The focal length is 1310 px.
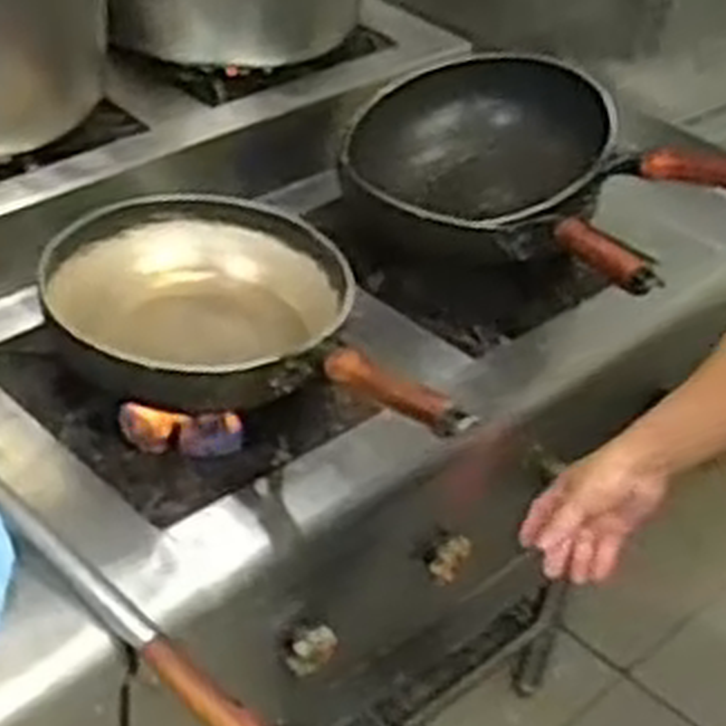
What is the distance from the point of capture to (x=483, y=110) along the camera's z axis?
1460 millimetres

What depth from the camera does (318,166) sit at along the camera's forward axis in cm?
151.0

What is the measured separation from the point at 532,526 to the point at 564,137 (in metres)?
0.432

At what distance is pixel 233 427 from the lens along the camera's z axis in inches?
48.75

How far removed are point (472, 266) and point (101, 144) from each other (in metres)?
0.417

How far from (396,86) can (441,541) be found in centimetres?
51.5

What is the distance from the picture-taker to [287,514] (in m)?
1.098

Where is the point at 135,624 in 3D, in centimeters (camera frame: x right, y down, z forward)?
(-17.1, 19.5, 97.5)

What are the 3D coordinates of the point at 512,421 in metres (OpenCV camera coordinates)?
(0.152, 0.059, 1.392)

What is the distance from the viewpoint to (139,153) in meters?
1.381

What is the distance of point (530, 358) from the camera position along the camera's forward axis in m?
1.379

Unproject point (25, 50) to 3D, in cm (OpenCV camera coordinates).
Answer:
(-34.0, -31.6, 128.3)

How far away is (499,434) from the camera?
1.381 m

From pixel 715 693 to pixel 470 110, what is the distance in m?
1.056

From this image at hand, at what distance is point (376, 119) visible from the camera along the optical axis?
1.479 metres

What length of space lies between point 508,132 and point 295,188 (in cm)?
25.4

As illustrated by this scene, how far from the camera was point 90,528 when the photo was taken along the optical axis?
41.95 inches
